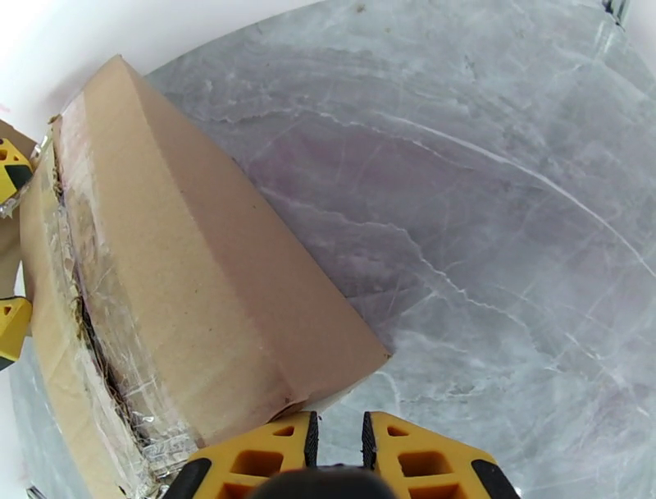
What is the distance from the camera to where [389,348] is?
23.4 cm

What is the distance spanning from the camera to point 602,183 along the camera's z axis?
216 millimetres

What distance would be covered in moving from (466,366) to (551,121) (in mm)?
217

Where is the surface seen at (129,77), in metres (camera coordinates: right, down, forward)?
(-0.116, -0.096, 0.143)

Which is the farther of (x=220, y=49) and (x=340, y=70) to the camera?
(x=220, y=49)

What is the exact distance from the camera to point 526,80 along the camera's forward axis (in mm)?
254

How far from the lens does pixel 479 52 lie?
0.895 feet

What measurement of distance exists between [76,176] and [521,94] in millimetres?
336

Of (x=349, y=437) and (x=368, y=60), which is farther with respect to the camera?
(x=368, y=60)

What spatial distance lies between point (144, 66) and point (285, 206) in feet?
1.176

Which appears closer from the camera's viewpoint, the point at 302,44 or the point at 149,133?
the point at 149,133

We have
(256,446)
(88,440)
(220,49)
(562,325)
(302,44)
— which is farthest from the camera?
(220,49)

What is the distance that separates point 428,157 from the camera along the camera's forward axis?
0.854 feet

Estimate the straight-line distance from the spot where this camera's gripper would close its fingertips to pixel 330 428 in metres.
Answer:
0.161

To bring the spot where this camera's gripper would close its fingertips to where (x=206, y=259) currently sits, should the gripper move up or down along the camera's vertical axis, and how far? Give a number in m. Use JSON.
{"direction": "up", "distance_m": 0.047}

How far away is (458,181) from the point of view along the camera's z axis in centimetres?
25.0

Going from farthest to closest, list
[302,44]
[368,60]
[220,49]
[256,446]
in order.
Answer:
[220,49] → [302,44] → [368,60] → [256,446]

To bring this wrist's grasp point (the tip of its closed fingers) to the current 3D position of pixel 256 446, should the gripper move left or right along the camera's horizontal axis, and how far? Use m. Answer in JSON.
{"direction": "left", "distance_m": 0.021}

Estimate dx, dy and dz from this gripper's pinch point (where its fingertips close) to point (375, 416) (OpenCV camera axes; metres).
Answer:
(0.007, -0.006, -0.007)

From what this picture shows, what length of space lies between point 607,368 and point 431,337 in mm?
148

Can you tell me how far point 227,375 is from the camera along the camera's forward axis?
0.285 ft

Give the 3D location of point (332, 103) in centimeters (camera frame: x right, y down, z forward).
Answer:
(-0.5, -13.5, 29.7)

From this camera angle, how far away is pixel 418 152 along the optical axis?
26.3cm

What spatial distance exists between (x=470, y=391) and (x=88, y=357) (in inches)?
8.86

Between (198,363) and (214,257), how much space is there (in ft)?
0.104

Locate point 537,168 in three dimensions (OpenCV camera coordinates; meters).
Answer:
(0.159, -0.066, 0.235)

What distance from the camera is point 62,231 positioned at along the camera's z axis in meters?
0.122
